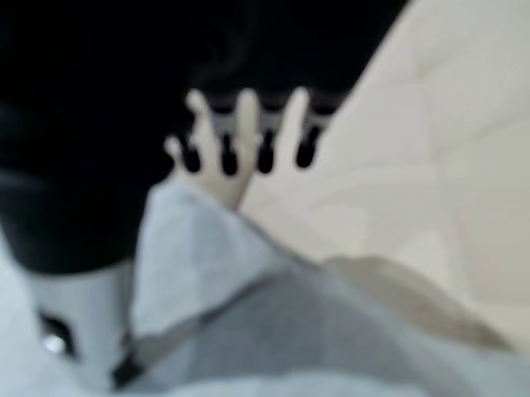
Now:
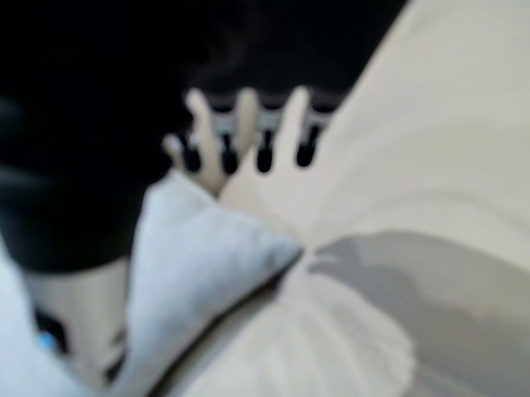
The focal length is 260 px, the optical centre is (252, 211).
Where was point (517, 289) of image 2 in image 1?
out of view
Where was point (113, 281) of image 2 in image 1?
on the gripper
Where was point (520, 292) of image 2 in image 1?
out of view
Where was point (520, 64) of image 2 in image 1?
out of view
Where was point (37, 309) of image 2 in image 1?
on the gripper
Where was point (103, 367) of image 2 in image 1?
on the gripper
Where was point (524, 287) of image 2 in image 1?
out of view
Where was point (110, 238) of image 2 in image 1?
on the gripper
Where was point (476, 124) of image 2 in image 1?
out of view
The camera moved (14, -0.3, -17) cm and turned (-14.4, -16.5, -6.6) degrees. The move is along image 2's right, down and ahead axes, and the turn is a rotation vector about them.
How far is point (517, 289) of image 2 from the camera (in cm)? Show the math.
Same point in image 1: out of view, so can't triangulate
Depth: about 15.4 cm
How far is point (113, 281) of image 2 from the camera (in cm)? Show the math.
Same point in image 1: it moves with the camera, so can't triangulate
Depth: about 7.0 cm
